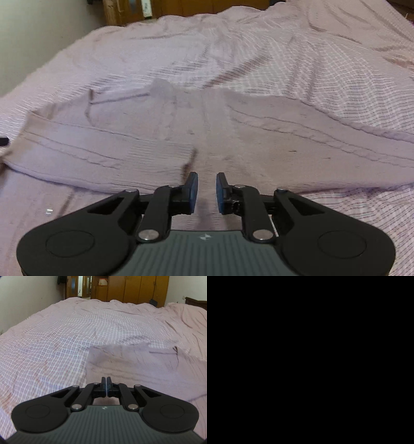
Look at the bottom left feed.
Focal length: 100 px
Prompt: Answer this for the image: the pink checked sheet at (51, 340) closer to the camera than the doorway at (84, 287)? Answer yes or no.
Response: yes

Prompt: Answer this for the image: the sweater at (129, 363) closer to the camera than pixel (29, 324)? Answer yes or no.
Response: yes

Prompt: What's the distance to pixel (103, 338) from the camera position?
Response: about 32.3 centimeters

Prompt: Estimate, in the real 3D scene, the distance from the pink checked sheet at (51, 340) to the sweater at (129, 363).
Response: about 25.3 centimeters

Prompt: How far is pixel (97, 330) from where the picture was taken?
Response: about 36.6 centimeters

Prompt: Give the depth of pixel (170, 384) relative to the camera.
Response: about 19.2 centimeters

